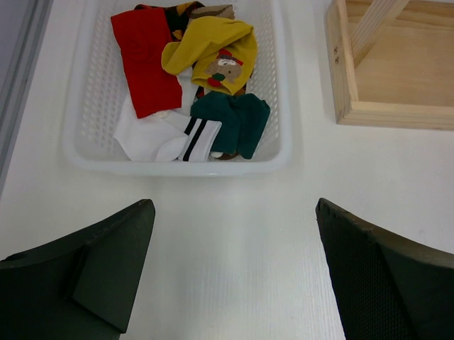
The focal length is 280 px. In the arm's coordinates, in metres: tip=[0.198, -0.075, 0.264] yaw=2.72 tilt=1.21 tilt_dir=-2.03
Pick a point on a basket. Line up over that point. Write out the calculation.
Basket: at (98, 86)
Going straight down, the gripper lands at: (216, 243)
Offset right in the picture ≈ -0.164 m
Offset up in the picture ≈ 0.194 m
Picture right, in the arm's axes = (cos(yaw), sin(yaw)) = (cos(2.72), sin(2.72)) = (-0.912, 0.409)
Picture up, in the arm's axes = (-sin(yaw), cos(yaw)) = (-0.409, -0.912)
Move = offset right × picture right + offset up × picture up = -0.164 × (-0.912, 0.409) + 0.194 × (-0.409, -0.912) = (0.070, -0.244) m
New position = tip + move = (0.198, -0.075) + (0.070, -0.244) = (0.268, -0.319) m
Distance to move = √(0.070² + (-0.244)²) = 0.254 m
Already lined up (within 0.02 m)? 0.254 ≥ 0.02, so no
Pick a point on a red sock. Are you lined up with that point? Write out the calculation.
Red sock: at (140, 31)
Going straight down, the gripper lands at: (216, 243)
Offset right in the picture ≈ -0.119 m
Offset up in the picture ≈ 0.290 m
Picture right, in the arm's axes = (cos(yaw), sin(yaw)) = (cos(2.72), sin(2.72)) = (-0.912, 0.409)
Picture up, in the arm's axes = (-sin(yaw), cos(yaw)) = (-0.409, -0.912)
Move = offset right × picture right + offset up × picture up = -0.119 × (-0.912, 0.409) + 0.290 × (-0.409, -0.912) = (-0.010, -0.313) m
New position = tip + move = (0.198, -0.075) + (-0.010, -0.313) = (0.188, -0.388) m
Distance to move = √((-0.010)² + (-0.313)²) = 0.313 m
Lined up (within 0.02 m)? 0.313 ≥ 0.02, so no
